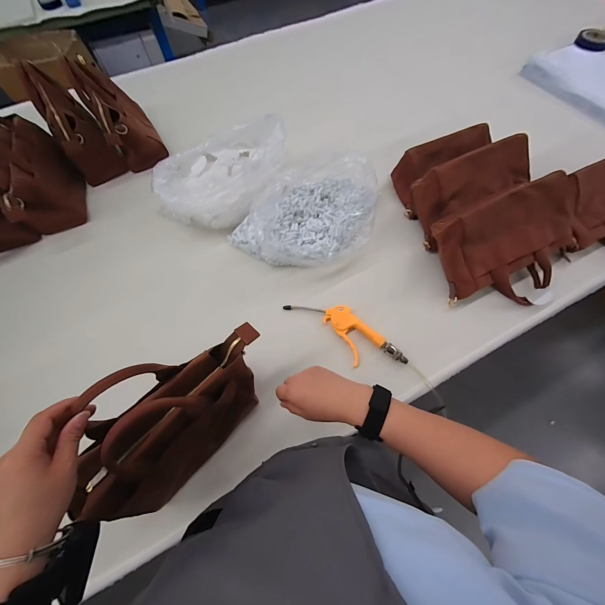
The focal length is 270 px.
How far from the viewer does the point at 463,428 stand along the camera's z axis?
1.038ft

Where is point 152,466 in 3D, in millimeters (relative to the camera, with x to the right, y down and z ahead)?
(-204, 223, 365)

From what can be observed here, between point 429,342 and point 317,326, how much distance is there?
0.782 ft

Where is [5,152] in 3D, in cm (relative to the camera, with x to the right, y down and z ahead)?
(-68.6, -34.8, 61.7)

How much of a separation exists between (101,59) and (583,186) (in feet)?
9.045

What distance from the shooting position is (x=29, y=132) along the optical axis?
686mm

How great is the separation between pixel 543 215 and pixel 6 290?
48.24 inches

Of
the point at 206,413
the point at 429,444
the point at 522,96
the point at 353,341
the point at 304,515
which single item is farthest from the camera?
the point at 522,96

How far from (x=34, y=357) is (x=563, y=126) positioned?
1723 millimetres

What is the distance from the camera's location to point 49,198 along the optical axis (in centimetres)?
67.8

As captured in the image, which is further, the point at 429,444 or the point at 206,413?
the point at 206,413

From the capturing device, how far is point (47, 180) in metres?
0.673

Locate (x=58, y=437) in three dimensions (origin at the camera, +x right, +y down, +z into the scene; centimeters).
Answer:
(-26.6, 14.7, 29.1)

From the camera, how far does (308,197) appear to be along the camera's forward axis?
0.689 m

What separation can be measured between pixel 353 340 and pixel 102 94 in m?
0.910

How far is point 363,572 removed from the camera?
6.43 inches

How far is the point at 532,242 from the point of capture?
0.573m

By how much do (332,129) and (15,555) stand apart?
4.865 ft

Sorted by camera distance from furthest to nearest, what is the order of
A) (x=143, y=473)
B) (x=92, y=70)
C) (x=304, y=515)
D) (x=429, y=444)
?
(x=92, y=70)
(x=143, y=473)
(x=429, y=444)
(x=304, y=515)

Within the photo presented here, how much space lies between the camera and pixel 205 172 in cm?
67.9

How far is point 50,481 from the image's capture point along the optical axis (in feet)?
0.858

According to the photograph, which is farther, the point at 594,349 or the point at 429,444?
the point at 594,349

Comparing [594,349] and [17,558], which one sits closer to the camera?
[17,558]
